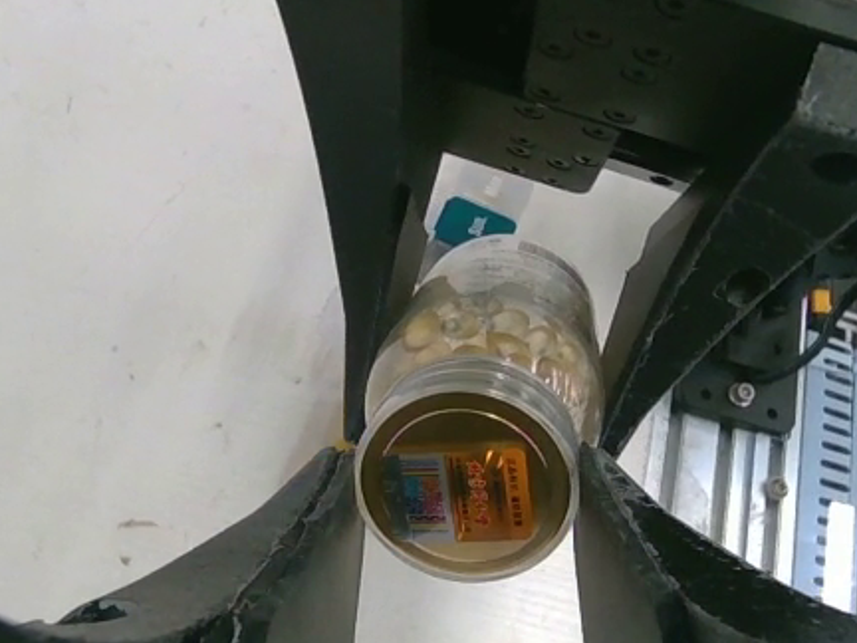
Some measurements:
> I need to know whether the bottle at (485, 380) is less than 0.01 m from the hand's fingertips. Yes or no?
no
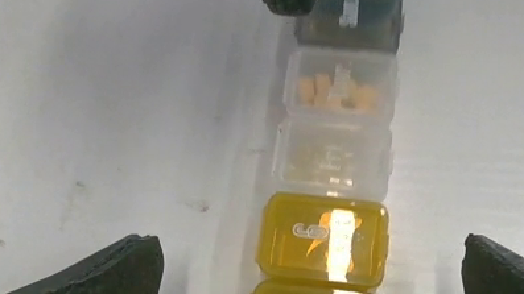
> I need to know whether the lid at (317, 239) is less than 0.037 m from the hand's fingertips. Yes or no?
yes
